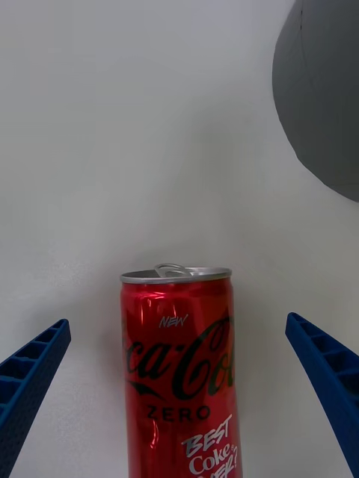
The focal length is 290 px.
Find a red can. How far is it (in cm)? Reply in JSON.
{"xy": [179, 358], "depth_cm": 11.2}
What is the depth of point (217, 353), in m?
0.12
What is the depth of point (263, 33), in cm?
18.0
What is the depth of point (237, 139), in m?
0.17
